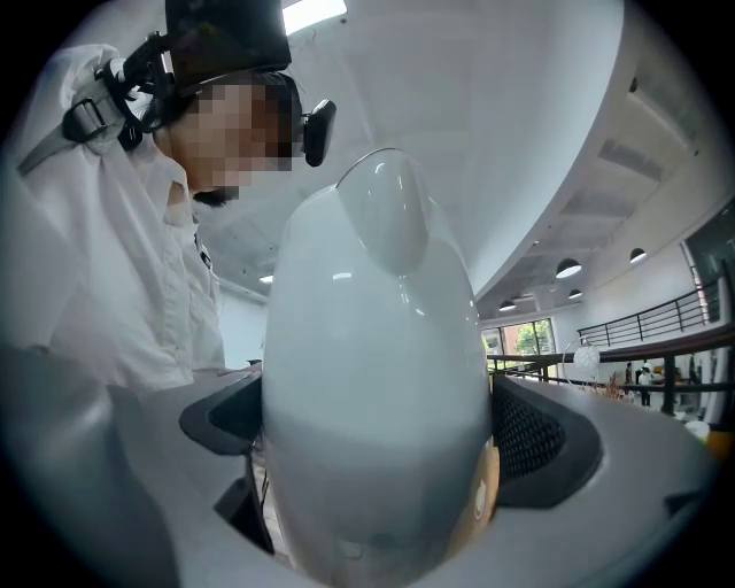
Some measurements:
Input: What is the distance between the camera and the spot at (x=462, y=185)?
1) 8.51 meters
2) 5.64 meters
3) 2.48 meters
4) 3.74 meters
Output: 3
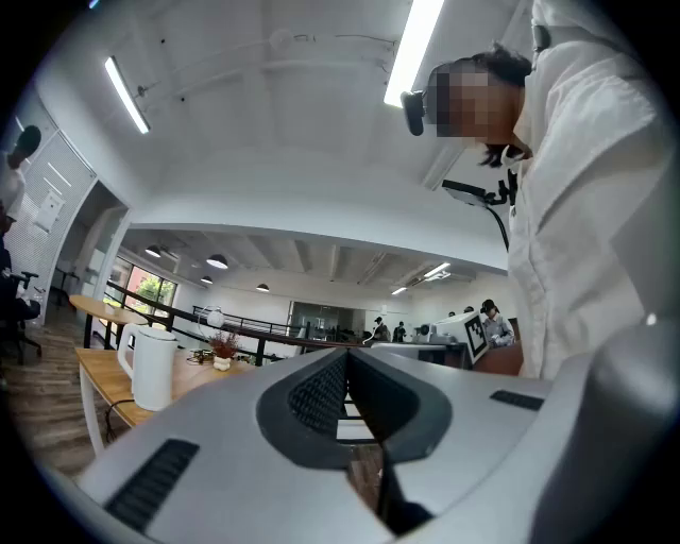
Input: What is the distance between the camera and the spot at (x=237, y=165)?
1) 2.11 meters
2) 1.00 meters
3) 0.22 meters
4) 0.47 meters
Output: 1
